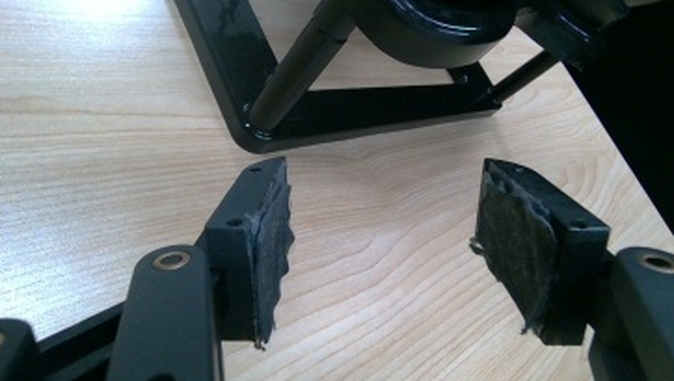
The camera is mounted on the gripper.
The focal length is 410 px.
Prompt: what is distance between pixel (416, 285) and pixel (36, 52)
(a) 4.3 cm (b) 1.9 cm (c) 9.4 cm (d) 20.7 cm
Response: (d) 20.7 cm

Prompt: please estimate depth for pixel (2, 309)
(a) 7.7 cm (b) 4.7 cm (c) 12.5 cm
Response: (c) 12.5 cm

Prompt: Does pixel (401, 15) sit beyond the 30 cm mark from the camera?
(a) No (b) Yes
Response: (a) No

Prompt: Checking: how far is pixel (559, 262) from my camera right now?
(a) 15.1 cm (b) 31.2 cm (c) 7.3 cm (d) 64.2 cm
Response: (c) 7.3 cm

